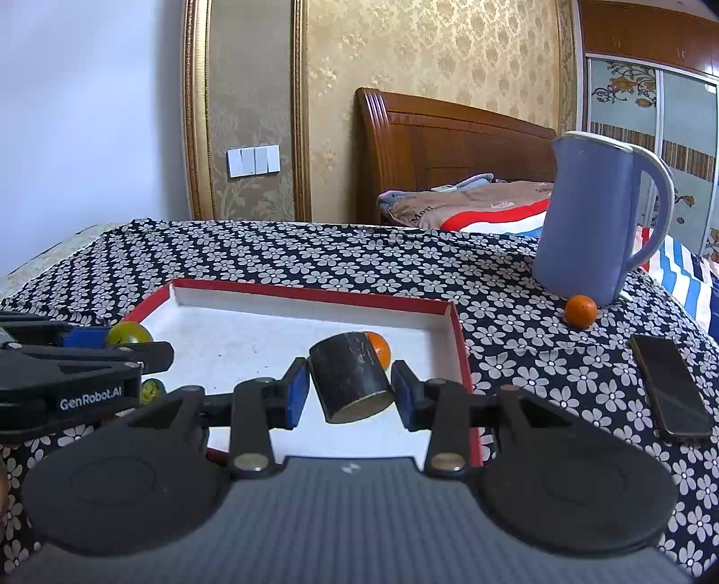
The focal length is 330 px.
Camera-to-dark cylinder @ <350, 382> range?
A: 12.3 cm B: 7.6 cm
A
Tell me if pixel <74, 197> is farther away than the red-rimmed white tray @ <460, 341>.
A: Yes B: No
A
Between the red-rimmed white tray @ <460, 341> and the dark cylinder @ <350, 382>, how far is it?
A: 155.1 cm B: 75.1 cm C: 17.6 cm D: 36.3 cm
C
